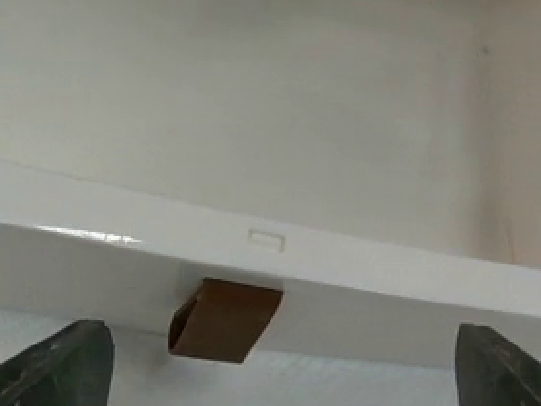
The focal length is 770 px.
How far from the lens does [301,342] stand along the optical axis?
235mm

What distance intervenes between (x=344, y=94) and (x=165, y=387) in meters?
0.130

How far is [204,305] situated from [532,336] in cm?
10.2

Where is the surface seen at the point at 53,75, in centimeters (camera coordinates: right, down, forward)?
(-6.9, -4.1, 25.2)

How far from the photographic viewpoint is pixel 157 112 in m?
0.261

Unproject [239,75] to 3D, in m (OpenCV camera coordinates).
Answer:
(-0.011, -0.045, 0.278)

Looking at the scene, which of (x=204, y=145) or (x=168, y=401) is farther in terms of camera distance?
(x=204, y=145)

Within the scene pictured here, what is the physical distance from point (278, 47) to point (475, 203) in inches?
3.81

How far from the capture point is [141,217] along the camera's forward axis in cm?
16.8

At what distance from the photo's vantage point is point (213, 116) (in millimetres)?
269

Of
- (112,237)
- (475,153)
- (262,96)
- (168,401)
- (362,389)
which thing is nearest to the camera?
(112,237)

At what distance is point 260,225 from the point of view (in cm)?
17.8

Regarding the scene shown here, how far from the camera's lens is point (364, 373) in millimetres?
256

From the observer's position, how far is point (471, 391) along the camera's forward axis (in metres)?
0.134

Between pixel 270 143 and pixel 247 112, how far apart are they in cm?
1.4

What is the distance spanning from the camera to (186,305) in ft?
0.635

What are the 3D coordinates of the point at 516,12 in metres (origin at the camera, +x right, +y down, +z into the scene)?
(0.101, -0.077, 0.313)

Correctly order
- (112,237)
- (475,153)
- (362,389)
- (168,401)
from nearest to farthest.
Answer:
(112,237), (168,401), (362,389), (475,153)

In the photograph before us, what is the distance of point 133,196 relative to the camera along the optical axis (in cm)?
16.8

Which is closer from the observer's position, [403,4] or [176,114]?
[176,114]

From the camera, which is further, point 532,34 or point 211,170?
point 532,34

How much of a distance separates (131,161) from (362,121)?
3.56 inches

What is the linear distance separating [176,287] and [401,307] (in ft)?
0.189
